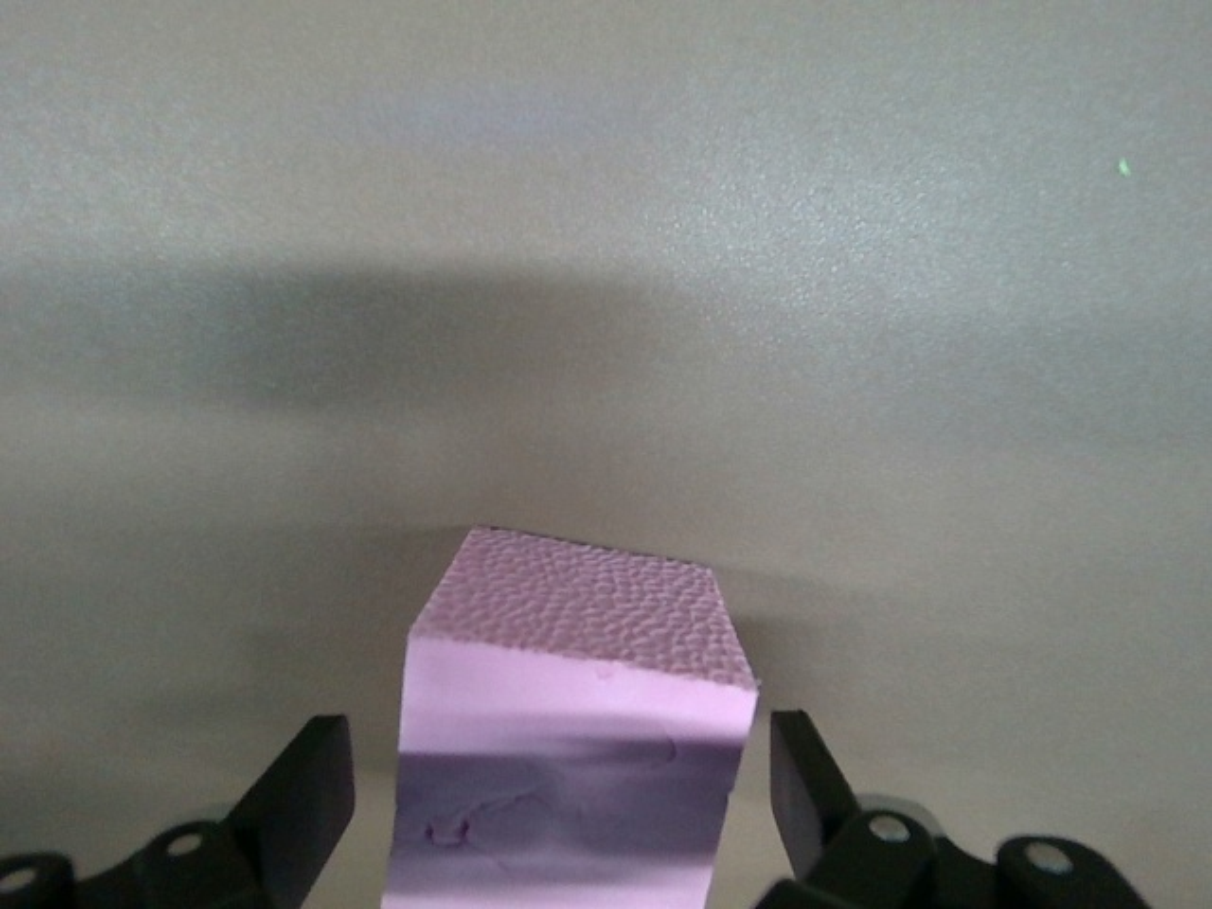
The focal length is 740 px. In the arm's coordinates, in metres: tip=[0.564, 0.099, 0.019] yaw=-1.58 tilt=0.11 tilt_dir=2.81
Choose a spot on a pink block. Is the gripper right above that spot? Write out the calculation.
Pink block: at (582, 690)
Going straight down, the gripper lands at: (562, 724)
Gap right in the picture ≈ 0.008 m
Gap up in the picture ≈ 0.029 m
Picture right, in the arm's axes = (cos(yaw), sin(yaw)) = (cos(-1.58), sin(-1.58)) = (-0.009, -1.000)
Picture up, in the arm's axes = (-sin(yaw), cos(yaw)) = (1.000, -0.009)
Move = gap right · picture right + gap up · picture up = 0.008 · (-0.009, -1.000) + 0.029 · (1.000, -0.009) = (0.029, -0.008) m
Goal = tip + move = (0.564, 0.099) + (0.029, -0.008) = (0.593, 0.091) m
Distance to move = √(0.029² + (-0.008)²) = 0.030 m
Lined up (within 0.02 m)? 0.030 ≥ 0.02, so no
